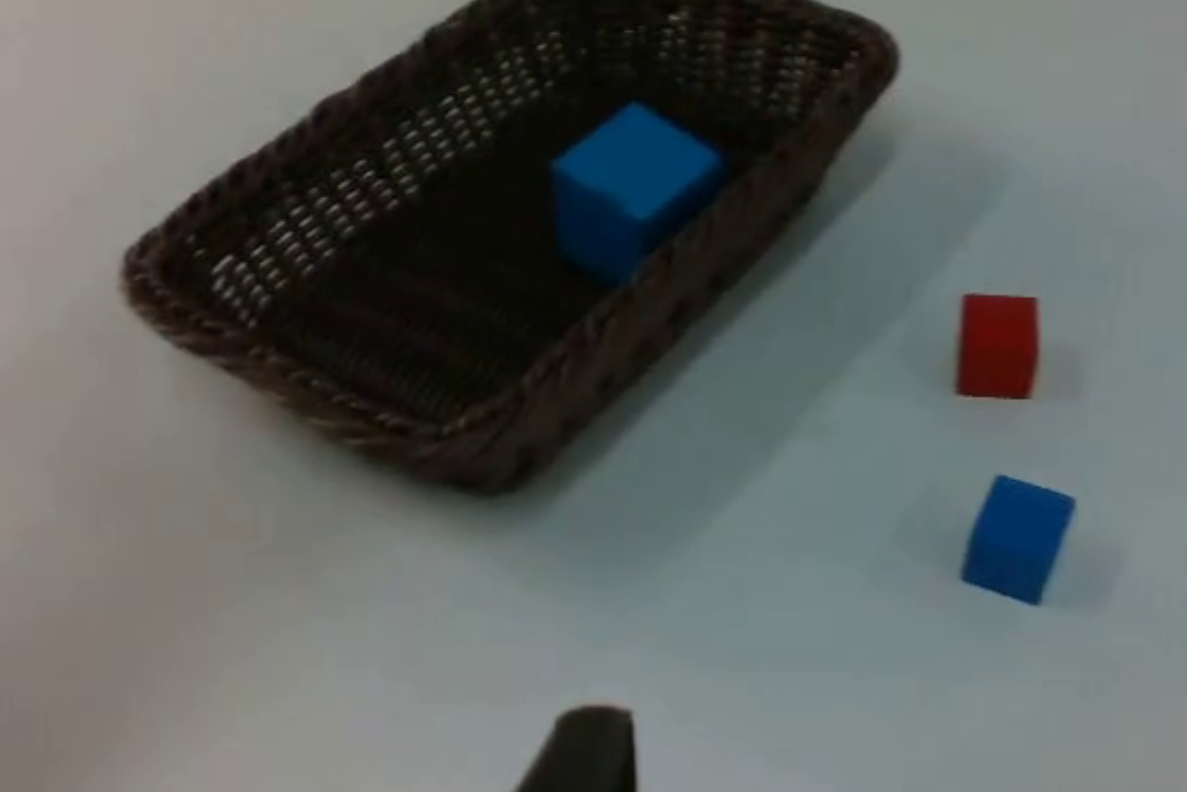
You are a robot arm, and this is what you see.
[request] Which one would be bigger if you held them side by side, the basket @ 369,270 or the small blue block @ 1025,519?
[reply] the basket
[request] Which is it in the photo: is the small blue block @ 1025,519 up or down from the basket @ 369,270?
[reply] down
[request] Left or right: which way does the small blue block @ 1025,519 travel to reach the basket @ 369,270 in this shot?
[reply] left
